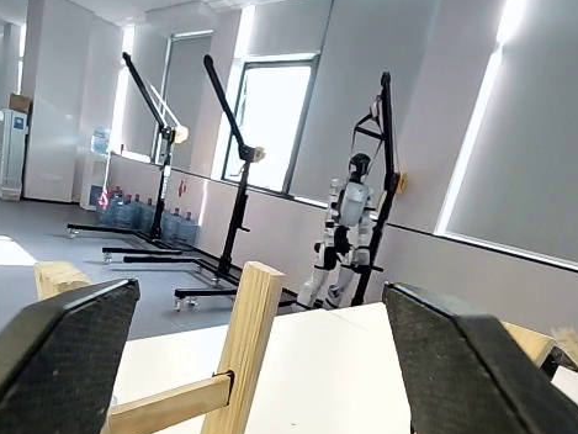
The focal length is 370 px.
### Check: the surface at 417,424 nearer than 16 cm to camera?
yes

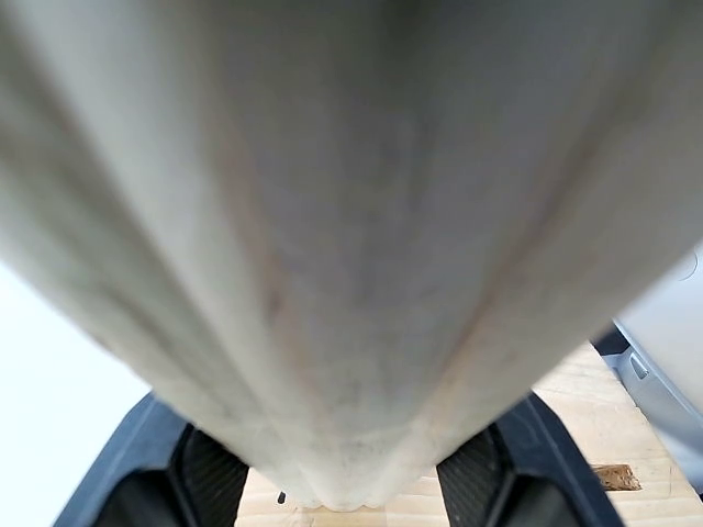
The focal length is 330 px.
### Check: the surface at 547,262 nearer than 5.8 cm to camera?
yes

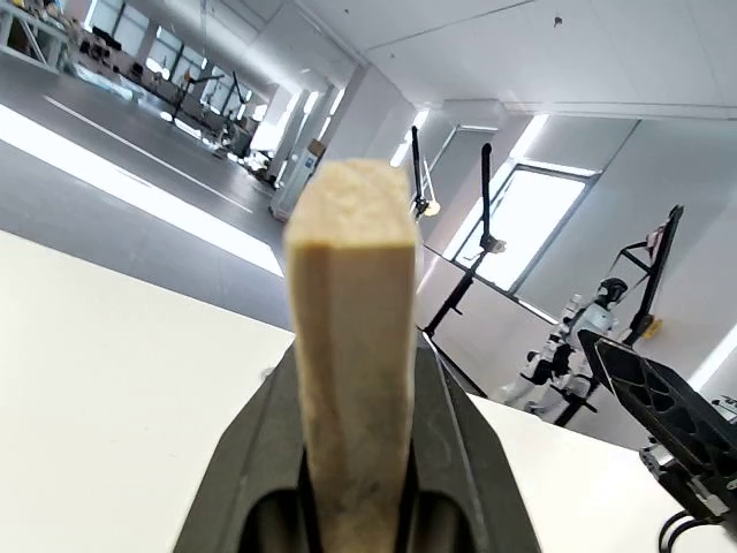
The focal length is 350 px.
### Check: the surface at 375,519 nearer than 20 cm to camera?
yes

